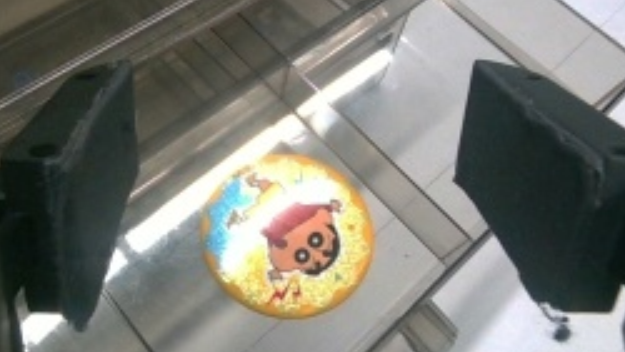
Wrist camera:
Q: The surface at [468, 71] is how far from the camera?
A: 268 millimetres or so.
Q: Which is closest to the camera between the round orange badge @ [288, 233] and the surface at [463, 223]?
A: The round orange badge @ [288, 233] is closest.
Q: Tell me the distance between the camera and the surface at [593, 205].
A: 78 millimetres.
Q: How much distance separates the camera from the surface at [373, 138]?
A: 242 millimetres from the camera.
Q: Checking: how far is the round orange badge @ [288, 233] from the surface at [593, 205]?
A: Approximately 73 millimetres.
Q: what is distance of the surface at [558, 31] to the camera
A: Approximately 164 millimetres.
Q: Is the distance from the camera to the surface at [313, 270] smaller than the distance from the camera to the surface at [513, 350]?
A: Yes
